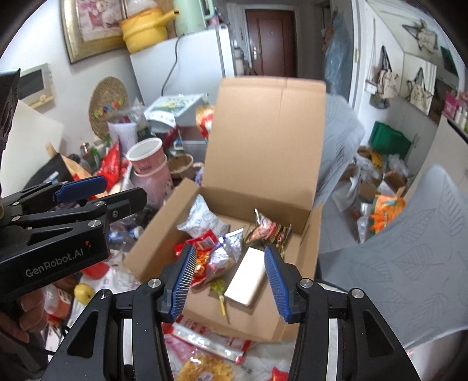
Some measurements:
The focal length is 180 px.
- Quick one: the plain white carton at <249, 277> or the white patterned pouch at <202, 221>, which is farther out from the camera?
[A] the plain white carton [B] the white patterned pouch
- B
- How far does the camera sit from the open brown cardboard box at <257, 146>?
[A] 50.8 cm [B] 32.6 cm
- B
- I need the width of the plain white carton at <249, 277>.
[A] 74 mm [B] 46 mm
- B
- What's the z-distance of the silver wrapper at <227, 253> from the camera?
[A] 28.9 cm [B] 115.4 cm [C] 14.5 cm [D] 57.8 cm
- A
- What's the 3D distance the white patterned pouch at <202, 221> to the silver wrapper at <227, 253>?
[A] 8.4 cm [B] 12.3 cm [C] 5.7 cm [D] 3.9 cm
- A
